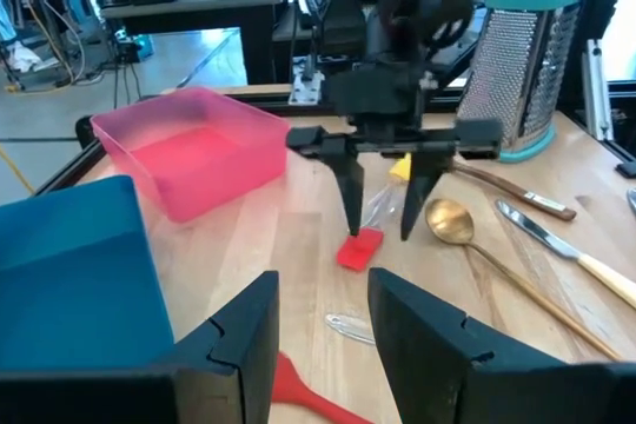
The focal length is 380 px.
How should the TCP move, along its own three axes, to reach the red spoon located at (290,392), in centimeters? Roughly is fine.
left by 1 centimeter, down by 14 centimeters, forward by 10 centimeters

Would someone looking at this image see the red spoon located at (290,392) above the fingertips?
no

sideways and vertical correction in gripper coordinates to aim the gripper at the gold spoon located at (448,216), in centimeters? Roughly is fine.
right by 15 centimeters, down by 7 centimeters

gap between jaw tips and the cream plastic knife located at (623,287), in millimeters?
330 millimeters

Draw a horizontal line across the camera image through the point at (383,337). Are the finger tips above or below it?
above

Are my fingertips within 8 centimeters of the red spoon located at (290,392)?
no

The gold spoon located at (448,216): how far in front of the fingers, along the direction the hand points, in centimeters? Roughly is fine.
25 centimeters

